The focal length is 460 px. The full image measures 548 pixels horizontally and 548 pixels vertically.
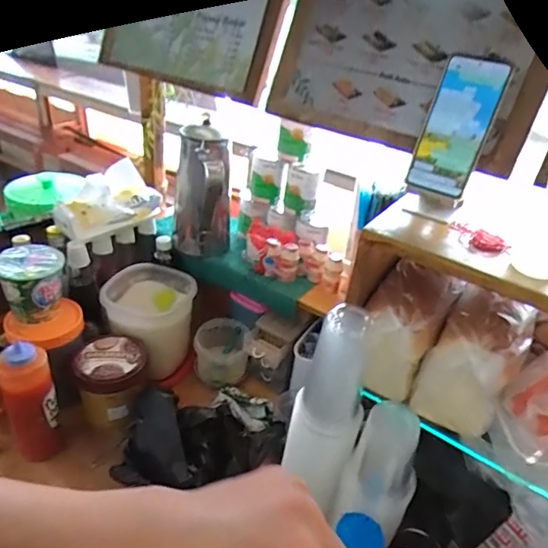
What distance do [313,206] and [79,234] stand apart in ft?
1.49

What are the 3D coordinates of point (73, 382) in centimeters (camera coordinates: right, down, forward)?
(-33.9, 18.3, 77.3)

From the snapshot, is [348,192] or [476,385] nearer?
[476,385]

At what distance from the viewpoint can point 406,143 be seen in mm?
601

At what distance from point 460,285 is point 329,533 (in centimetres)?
46.1

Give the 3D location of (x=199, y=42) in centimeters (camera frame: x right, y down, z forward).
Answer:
(-11.2, -35.0, 69.1)

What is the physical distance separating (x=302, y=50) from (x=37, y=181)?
3.196 feet

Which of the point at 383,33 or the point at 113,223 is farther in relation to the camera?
the point at 113,223

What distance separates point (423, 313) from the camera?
1.854 ft

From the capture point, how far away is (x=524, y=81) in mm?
518

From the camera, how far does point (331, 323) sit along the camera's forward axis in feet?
1.79

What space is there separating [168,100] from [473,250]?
671mm

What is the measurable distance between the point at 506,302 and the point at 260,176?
1.729ft

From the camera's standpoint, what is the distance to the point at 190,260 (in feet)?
3.18

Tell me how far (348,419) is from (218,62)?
0.55 m

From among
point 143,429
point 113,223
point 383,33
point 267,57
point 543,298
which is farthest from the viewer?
point 113,223

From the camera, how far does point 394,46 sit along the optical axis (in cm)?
58.6

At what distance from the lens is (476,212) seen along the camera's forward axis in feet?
1.83

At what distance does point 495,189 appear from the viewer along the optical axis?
549 mm

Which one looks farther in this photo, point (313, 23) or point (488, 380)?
point (313, 23)

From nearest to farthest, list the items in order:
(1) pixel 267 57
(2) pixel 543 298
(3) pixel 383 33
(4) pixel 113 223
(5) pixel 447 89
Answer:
(2) pixel 543 298 → (5) pixel 447 89 → (3) pixel 383 33 → (1) pixel 267 57 → (4) pixel 113 223

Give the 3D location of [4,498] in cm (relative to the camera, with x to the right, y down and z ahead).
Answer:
(-17.2, 14.3, 29.2)

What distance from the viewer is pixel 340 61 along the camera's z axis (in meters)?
0.63
